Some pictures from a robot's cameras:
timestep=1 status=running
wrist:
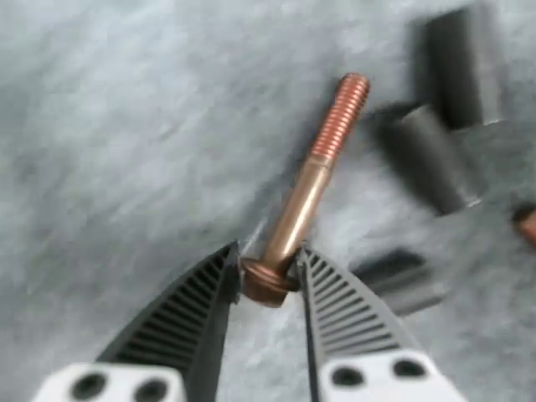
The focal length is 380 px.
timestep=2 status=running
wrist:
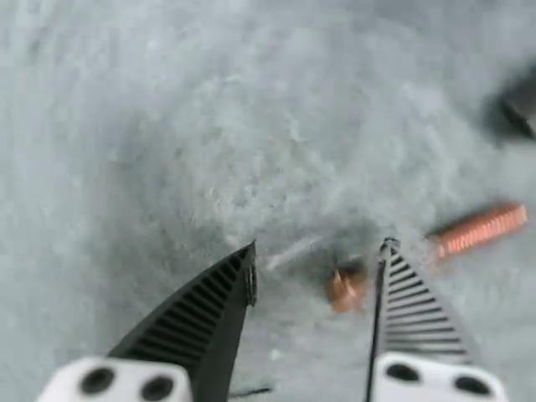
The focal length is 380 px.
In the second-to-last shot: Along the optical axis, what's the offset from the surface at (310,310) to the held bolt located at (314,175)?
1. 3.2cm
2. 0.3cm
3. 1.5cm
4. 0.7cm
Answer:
1.
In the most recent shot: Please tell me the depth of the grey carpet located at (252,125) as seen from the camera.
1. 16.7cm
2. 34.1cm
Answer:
1.
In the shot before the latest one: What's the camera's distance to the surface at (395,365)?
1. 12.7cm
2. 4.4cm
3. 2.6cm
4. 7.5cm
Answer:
4.
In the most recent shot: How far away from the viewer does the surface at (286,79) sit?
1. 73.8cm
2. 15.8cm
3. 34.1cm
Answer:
2.
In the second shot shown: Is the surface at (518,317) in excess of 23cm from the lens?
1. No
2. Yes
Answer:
1.
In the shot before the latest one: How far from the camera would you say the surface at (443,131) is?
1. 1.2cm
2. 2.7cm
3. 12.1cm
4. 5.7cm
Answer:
3.
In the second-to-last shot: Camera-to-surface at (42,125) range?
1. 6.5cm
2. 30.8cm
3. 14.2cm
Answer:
3.
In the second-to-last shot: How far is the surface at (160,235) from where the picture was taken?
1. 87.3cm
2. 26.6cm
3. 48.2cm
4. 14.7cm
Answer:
4.
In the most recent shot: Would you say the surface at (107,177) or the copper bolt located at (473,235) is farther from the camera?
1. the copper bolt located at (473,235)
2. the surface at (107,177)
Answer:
2.
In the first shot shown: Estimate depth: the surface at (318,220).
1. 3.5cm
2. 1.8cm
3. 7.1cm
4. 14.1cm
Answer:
4.
